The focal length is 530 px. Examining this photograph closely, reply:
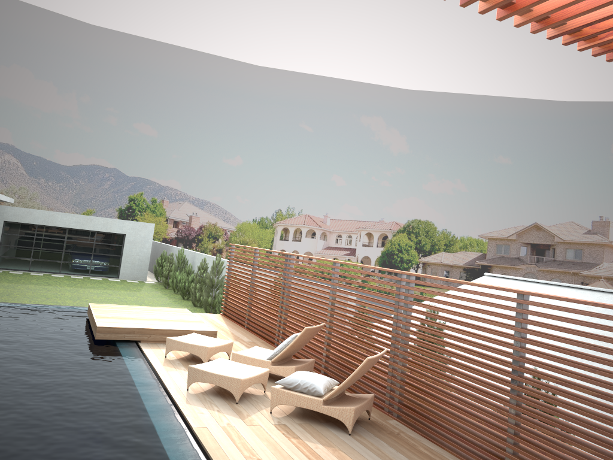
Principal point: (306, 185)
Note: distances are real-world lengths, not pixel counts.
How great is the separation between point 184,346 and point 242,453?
3.34 metres

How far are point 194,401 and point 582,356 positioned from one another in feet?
13.4

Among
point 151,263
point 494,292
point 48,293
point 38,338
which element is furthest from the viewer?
point 151,263

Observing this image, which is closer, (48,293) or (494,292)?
(494,292)

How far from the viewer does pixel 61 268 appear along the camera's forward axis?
2407cm

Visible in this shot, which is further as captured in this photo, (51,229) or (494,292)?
(51,229)

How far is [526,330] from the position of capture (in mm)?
4772

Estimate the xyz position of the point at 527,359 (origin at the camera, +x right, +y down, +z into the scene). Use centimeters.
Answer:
(199, 156, 475)

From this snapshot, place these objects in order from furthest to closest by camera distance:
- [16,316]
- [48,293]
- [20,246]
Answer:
1. [20,246]
2. [48,293]
3. [16,316]

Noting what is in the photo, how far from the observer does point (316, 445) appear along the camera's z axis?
518 cm

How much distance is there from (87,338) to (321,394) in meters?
4.77

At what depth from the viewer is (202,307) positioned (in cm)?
1835

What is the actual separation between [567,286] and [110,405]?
41.4 ft

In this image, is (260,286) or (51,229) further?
(51,229)

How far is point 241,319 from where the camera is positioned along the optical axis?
11838mm

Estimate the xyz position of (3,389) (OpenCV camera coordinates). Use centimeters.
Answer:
(-330, 222, 576)

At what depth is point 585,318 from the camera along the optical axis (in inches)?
475

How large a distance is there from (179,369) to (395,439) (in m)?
3.28

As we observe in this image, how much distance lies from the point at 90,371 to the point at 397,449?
3998 mm

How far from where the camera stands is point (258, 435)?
5272mm

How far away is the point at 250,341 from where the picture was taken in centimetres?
999

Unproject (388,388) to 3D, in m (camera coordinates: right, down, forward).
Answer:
(1.01, 2.50, 6.52)

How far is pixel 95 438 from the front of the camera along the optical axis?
4.74 meters
